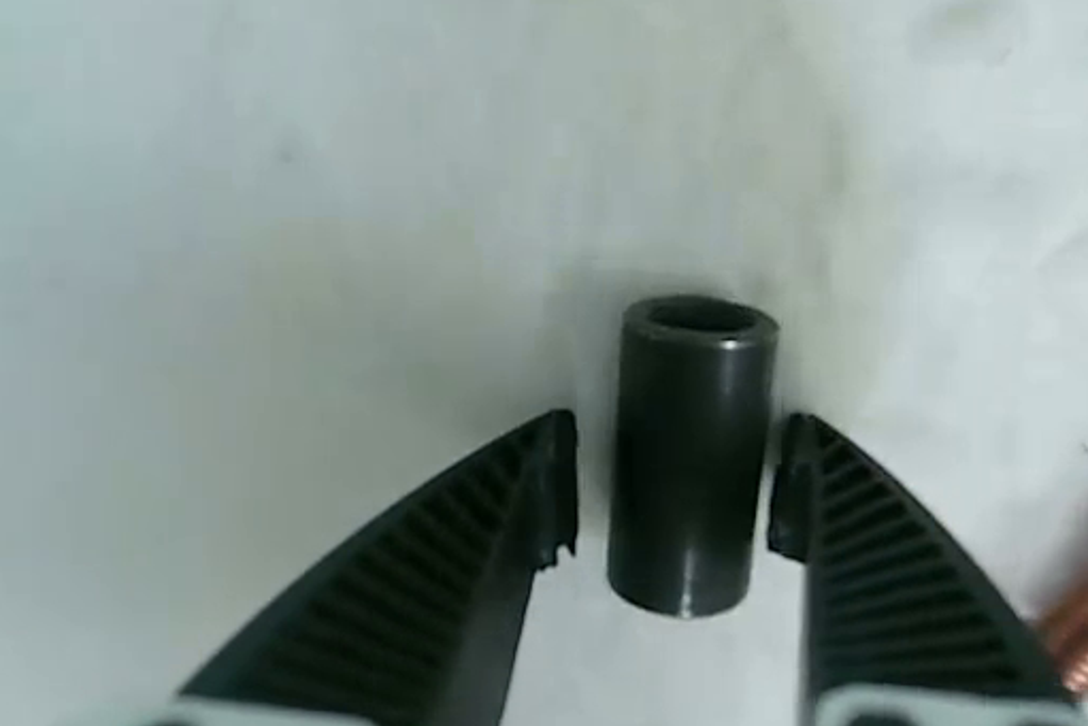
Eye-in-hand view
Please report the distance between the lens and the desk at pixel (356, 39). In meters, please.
approximately 0.117 meters

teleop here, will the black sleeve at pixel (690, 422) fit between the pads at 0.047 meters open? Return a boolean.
true

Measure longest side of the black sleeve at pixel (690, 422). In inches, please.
approximately 1.6 inches

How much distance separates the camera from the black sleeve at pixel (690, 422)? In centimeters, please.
approximately 11.6 centimeters

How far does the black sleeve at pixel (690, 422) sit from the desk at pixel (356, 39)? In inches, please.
approximately 2.4 inches

